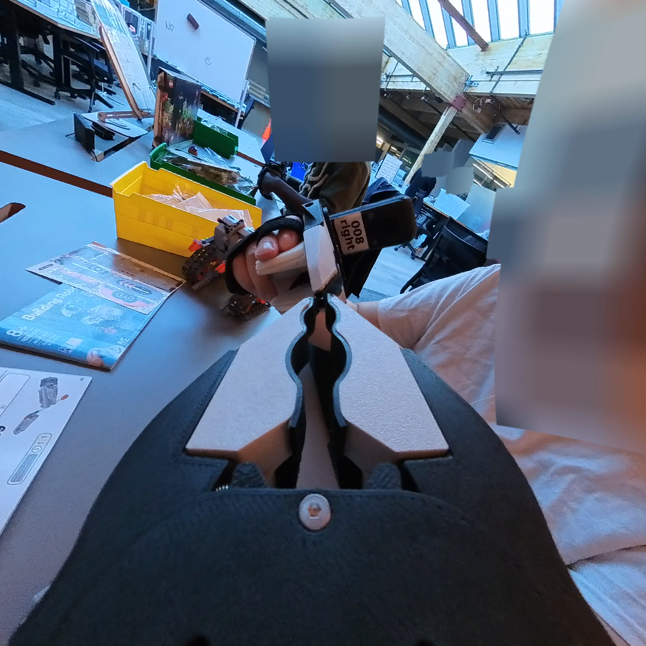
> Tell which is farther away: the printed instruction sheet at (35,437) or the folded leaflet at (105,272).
The folded leaflet
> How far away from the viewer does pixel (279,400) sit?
7.7 cm
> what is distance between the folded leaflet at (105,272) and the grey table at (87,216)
19.9 cm
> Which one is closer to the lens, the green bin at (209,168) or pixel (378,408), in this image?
Pixel (378,408)
